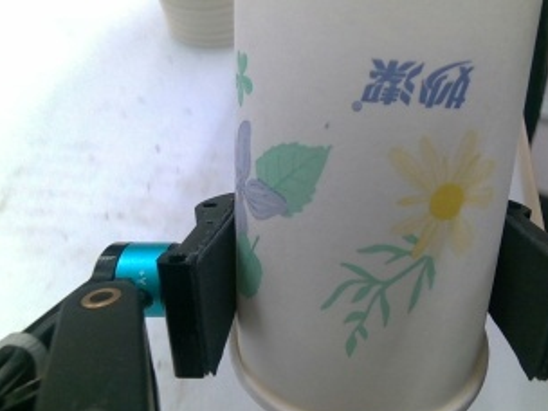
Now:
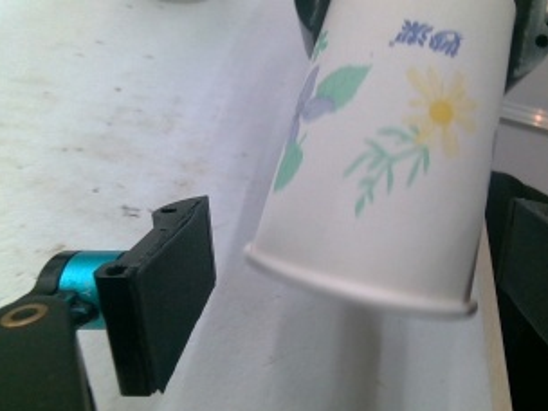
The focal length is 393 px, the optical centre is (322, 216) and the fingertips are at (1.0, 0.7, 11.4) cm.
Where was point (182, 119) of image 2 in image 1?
[218, 176]
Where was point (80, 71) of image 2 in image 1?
[123, 131]
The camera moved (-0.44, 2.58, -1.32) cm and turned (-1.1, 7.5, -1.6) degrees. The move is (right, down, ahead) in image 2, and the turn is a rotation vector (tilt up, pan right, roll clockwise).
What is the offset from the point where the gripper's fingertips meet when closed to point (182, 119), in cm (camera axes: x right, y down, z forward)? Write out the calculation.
Match in image 1: (218, 176)
Lens distortion: small
Corrected for the turn = (218, 176) rotated by (1.1, -7.5, 1.6) degrees = (162, 163)
Shift in y = 163 - 119 = 44 px
Pixels from centre = 163 - 216 = -53 px
Depth = (focal length · move down - pixels from centre · move ahead) / shift = (393 · 2.58 - (-53) · (-1.32)) / 44 = (1013.94 - 69.96) / 44 = 943.98 / 44 = 21.5 cm
Right of the camera = (x - centre x) · depth / focal length = (182 - 322) · 21.5 / 393 = -7.7 cm
Down from the camera = (y - centre y) · depth / focal length = (119 - 216) · 21.5 / 393 = -5.3 cm
From the fingertips = (right, down, depth) - fingertips = (-7.7, -5.3, 21.5) - (1.0, 0.7, 11.4) = (-8.7, -6.0, 10.1) cm
Between the fingers? no
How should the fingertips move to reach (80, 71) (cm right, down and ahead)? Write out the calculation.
Match in image 1: (123, 131)
Lens distortion: small
Corrected for the turn = (123, 131) rotated by (1.1, -7.5, 1.6) degrees = (55, 109)
Shift in y = 109 - 71 = 38 px
Pixels from centre = 109 - 216 = -107 px
Depth = (focal length · move down - pixels from centre · move ahead) / shift = (393 · 2.58 - (-107) · (-1.32)) / 38 = (1013.94 - 141.24) / 38 = 872.7 / 38 = 23.0 cm
Right of the camera ≈ -14.4 cm
Down from the camera ≈ -8.5 cm
From the fingertips = (right, down, depth) - fingertips = (-14.4, -8.5, 23.0) - (1.0, 0.7, 11.4) = (-15.4, -9.2, 11.6) cm
Between the fingers? no
